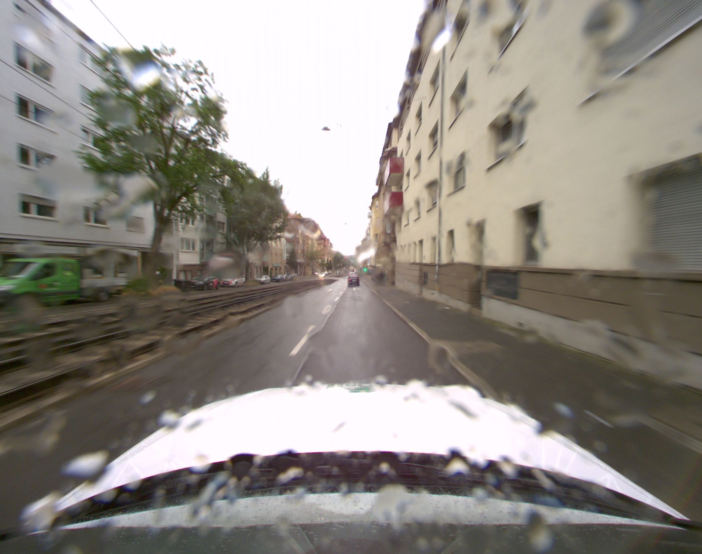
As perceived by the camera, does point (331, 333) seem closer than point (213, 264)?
Yes

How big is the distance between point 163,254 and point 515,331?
32627mm

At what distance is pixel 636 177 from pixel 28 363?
1037 cm

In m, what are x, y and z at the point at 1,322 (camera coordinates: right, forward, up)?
(-10.22, 8.46, -1.30)

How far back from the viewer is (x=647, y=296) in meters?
4.05

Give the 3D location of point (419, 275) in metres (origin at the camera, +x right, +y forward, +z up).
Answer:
(4.33, 18.84, 0.14)

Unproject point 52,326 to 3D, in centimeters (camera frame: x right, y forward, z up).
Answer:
(-880, 855, -144)

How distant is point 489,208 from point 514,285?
2.63 metres

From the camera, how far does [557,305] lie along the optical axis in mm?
5834

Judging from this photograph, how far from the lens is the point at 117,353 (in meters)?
5.96

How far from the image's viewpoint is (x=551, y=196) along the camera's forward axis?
6038 millimetres

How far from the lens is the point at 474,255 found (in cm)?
1039

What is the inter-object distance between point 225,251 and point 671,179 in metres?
44.1

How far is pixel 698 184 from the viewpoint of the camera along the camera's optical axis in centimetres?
372

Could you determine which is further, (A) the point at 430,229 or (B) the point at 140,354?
(A) the point at 430,229

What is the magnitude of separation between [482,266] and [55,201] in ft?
79.2

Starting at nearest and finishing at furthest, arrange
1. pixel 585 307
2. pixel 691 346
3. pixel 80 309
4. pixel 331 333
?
pixel 691 346 < pixel 585 307 < pixel 331 333 < pixel 80 309

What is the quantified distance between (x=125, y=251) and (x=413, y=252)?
22713mm

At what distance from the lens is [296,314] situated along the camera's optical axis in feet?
37.4

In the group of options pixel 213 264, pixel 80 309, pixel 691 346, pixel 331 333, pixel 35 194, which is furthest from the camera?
pixel 213 264

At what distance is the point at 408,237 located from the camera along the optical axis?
2265 centimetres

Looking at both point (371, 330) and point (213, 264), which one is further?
point (213, 264)

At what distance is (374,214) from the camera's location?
195ft
